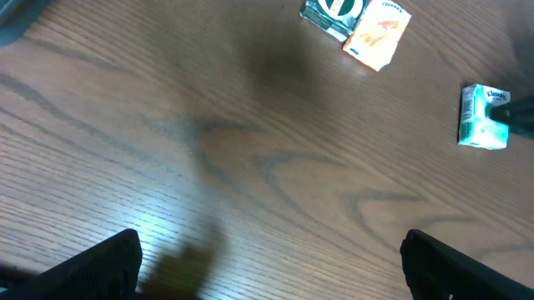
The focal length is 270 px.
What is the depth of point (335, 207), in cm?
30.4
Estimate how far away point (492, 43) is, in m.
0.382
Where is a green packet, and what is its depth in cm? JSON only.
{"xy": [482, 132], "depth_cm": 33.4}
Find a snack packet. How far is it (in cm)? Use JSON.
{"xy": [371, 44], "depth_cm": 29.7}
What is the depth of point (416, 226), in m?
0.331
